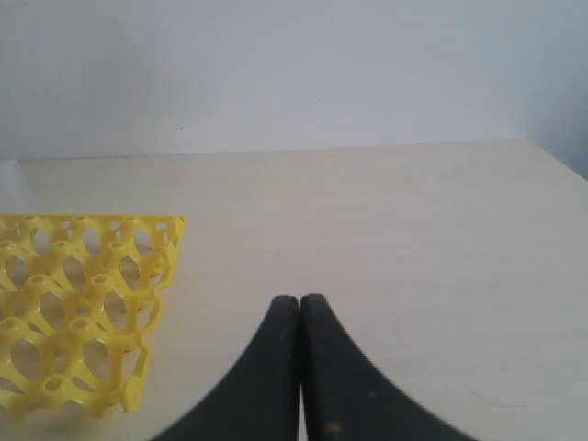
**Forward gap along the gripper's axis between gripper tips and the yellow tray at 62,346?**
17.4 centimeters

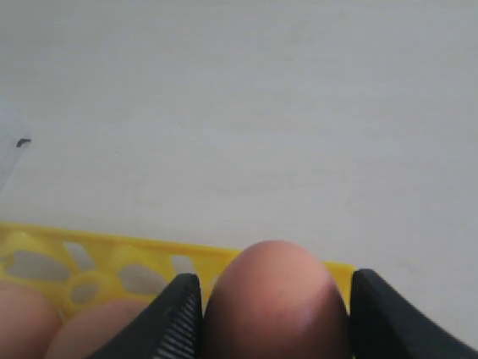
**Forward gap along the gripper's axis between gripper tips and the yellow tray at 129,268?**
4.6 centimeters

